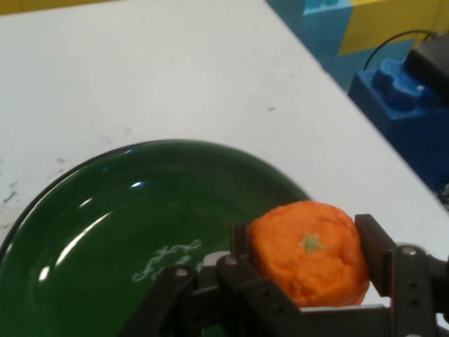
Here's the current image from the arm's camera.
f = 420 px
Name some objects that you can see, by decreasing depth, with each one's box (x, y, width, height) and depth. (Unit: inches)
- blue plastic block: [349, 60, 100, 130], 32.7 in
- dark green plate: [0, 140, 307, 197], 11.6 in

